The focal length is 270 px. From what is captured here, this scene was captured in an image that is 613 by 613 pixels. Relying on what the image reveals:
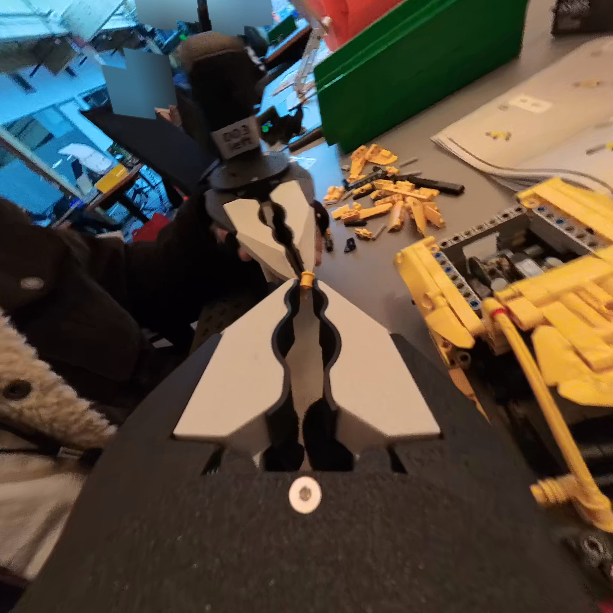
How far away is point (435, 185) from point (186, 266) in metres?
0.31

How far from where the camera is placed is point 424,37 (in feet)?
1.15

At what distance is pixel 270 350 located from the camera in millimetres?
88

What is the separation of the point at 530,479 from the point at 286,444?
5.80 inches

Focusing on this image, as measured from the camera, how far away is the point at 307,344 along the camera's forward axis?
256 mm

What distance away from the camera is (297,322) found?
281 millimetres

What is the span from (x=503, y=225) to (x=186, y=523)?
0.22m

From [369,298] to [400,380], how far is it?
0.18 metres

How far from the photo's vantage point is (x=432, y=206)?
0.873 feet

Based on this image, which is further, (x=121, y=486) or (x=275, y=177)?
(x=275, y=177)

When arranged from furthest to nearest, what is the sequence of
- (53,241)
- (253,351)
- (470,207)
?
(53,241), (470,207), (253,351)

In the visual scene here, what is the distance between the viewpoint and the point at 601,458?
0.10 metres

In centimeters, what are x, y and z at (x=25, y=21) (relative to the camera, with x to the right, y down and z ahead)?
(-423.1, -430.0, 416.9)

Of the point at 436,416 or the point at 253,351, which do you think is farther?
the point at 253,351

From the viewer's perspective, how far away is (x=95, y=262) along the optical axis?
0.35 m

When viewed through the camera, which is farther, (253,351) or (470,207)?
(470,207)

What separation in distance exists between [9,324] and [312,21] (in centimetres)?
99.3

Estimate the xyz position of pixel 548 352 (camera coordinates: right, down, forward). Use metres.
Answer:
(0.095, 0.018, 0.103)

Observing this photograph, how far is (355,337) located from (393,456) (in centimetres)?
4.1

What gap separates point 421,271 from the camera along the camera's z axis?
0.18 meters

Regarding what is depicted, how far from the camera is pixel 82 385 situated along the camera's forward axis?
0.25 metres

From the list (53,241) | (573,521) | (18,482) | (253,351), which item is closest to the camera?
(253,351)

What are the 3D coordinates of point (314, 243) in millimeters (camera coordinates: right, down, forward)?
(6, -44, 188)
